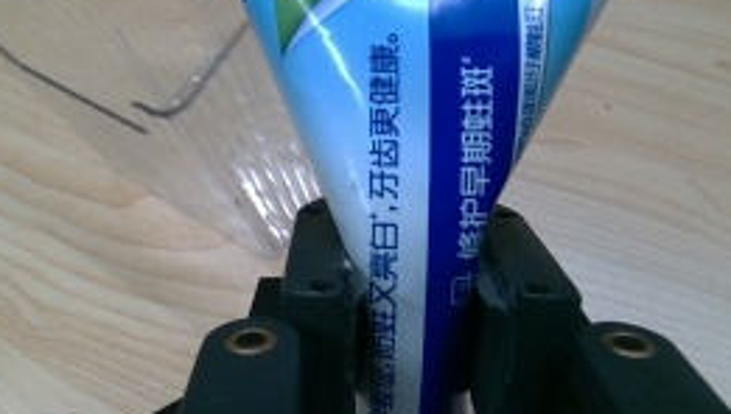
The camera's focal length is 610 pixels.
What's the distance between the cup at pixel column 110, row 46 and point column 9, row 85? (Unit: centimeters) 10 cm
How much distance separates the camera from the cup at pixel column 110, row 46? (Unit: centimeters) 26 cm
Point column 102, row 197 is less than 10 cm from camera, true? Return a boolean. False
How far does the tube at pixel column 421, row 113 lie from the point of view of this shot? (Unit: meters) 0.07 m
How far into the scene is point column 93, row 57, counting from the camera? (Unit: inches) 10 in
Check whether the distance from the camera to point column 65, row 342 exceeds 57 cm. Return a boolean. False
